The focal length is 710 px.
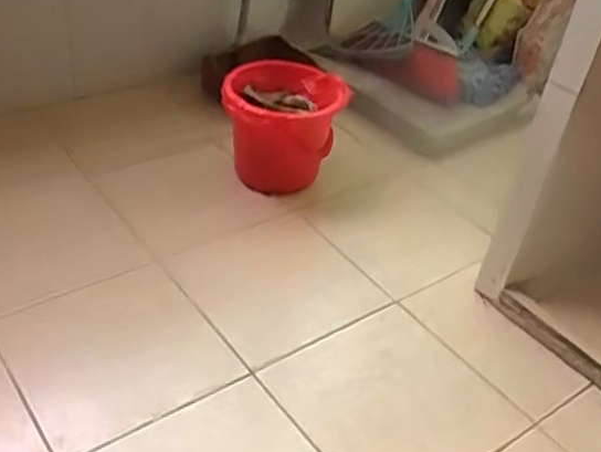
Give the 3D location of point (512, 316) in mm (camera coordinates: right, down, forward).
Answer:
(353, 151, 1190)

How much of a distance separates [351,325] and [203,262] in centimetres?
27.6

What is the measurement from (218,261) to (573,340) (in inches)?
24.10

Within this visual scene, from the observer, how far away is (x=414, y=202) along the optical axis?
1434 mm

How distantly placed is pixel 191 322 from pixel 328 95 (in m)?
0.540

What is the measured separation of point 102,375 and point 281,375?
30.6cm

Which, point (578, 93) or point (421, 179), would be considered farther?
point (421, 179)

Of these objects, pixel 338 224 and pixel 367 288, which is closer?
pixel 367 288

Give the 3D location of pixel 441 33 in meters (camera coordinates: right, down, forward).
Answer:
(0.374, -0.511, 1.903)

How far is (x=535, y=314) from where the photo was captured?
46.71 inches

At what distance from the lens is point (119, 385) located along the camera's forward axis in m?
1.153

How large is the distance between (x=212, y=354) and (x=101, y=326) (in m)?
0.209

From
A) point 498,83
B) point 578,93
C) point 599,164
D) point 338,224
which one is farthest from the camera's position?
point 498,83

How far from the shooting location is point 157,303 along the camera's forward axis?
1220 mm

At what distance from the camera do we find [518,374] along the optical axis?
3.619 ft

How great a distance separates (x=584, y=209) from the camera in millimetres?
1228

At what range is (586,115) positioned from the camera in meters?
1.061

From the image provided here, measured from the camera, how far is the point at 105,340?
1.232m

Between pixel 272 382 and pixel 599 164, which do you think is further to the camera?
pixel 599 164

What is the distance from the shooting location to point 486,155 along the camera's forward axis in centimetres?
144.1

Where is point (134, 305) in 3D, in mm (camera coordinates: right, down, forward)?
(-288, 138, 1225)

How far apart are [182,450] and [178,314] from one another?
300mm

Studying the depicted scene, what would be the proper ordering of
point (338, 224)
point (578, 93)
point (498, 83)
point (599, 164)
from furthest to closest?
point (498, 83) → point (338, 224) → point (599, 164) → point (578, 93)
